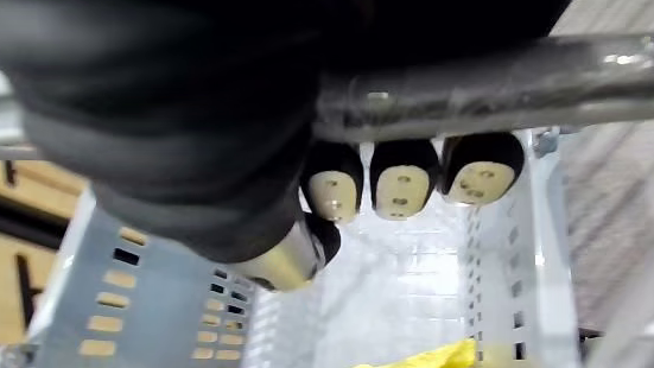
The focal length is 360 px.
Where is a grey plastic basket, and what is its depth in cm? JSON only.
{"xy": [402, 291], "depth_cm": 33.9}
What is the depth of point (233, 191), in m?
0.063
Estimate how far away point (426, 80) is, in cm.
6.4
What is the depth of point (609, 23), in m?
0.693
